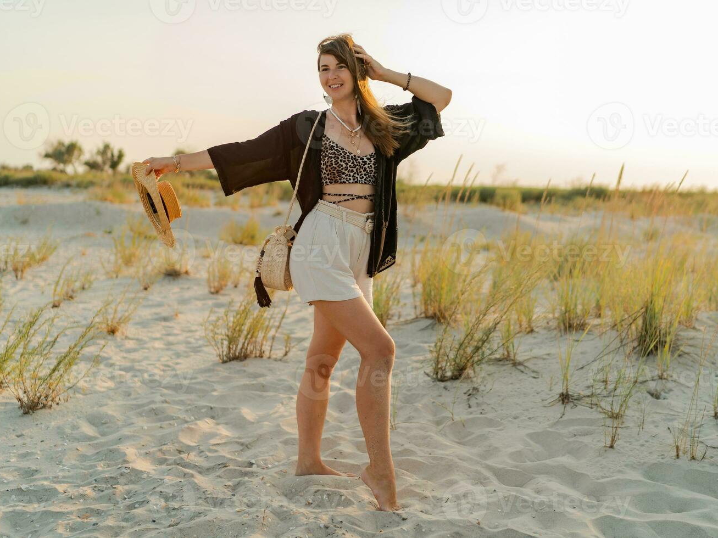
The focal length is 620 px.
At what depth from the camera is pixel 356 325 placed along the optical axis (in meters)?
2.58

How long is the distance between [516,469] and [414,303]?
2754 mm

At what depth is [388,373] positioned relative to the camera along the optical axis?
8.54 ft

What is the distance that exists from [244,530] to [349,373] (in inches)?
89.5

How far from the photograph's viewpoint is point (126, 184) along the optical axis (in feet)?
54.1

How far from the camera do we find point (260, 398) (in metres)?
4.26

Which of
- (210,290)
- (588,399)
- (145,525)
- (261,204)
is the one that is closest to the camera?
(145,525)

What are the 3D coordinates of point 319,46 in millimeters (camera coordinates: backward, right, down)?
(-2833, -180, -1016)

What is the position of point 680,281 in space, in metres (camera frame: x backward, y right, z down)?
(-5.17, 2.67, 0.10)

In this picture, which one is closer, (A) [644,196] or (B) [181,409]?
(B) [181,409]

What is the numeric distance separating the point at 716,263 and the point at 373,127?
4105 mm

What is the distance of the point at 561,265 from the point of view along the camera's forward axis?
7142 mm

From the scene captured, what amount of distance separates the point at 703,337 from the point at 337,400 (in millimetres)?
2397

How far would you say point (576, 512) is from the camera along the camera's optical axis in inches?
108

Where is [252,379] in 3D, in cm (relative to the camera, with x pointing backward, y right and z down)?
(-458, -79, 81)

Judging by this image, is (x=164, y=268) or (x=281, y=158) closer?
(x=281, y=158)

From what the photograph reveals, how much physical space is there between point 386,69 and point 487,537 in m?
2.12

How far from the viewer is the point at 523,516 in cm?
272

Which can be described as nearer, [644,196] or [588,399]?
[588,399]

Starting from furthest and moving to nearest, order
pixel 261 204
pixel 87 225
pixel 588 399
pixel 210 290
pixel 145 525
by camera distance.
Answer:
pixel 261 204 > pixel 87 225 > pixel 210 290 > pixel 588 399 > pixel 145 525

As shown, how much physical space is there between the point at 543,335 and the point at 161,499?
3.20m

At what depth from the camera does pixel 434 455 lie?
3347 mm

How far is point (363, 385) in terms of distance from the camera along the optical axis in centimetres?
264
